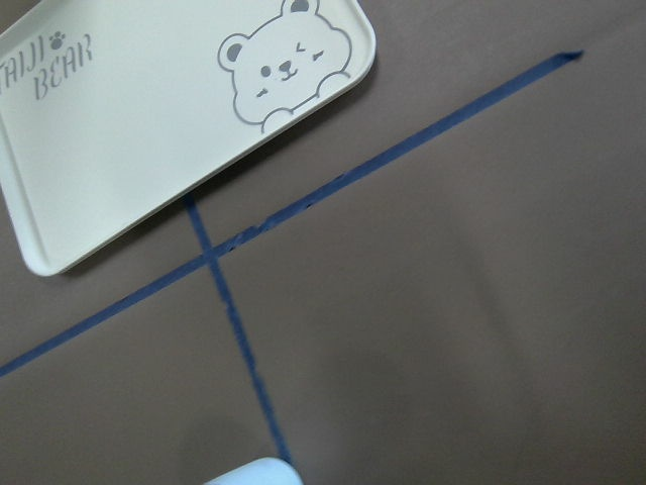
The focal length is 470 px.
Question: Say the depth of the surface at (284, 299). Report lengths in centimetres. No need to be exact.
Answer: 38 cm

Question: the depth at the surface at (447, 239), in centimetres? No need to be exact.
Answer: 34 cm

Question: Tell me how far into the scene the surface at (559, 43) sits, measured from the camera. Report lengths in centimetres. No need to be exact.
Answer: 33 cm

